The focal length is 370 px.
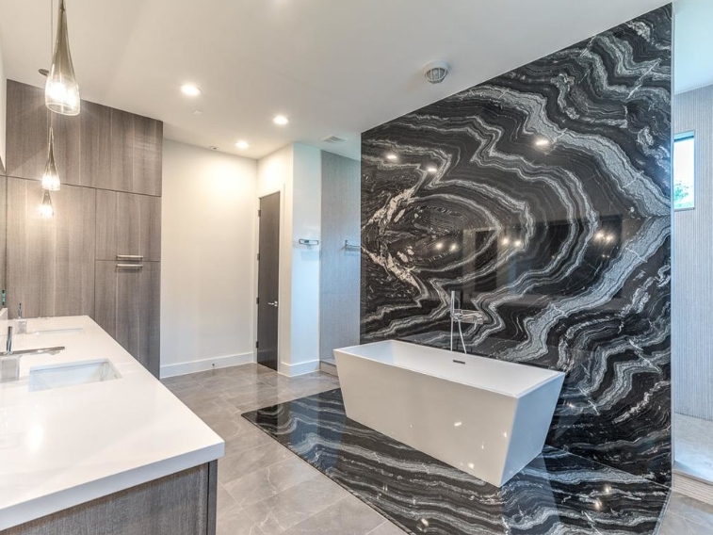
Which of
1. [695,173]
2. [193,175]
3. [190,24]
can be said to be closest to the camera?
[190,24]

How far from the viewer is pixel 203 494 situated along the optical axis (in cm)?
89

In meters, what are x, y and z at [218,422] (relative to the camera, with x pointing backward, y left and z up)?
(-3.18, 1.20, -1.35)

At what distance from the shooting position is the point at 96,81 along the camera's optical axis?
10.2ft

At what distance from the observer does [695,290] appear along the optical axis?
3.07m

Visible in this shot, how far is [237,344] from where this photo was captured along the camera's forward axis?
5.08 meters

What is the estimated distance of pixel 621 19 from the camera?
2.38 metres

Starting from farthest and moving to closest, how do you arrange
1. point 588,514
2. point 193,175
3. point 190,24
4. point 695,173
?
point 193,175
point 695,173
point 190,24
point 588,514

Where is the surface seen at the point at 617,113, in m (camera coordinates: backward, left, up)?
(-2.47, -1.76, 1.04)

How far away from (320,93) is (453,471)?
3.24 m

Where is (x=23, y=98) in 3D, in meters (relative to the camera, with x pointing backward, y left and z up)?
(-3.18, 2.90, 1.47)

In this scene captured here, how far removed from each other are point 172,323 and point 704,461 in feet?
16.4

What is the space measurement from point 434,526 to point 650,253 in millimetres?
2105

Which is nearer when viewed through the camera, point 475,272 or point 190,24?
point 190,24

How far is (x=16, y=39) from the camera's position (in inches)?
101

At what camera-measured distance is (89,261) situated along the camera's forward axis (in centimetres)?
350

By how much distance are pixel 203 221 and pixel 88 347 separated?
3030 mm

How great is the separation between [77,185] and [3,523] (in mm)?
3664

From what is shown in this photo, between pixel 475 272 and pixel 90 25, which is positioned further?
pixel 475 272

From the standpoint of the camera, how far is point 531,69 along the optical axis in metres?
2.88

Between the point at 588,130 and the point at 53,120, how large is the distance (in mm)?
4479

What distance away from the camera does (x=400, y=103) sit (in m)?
3.55

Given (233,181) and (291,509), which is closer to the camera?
(291,509)
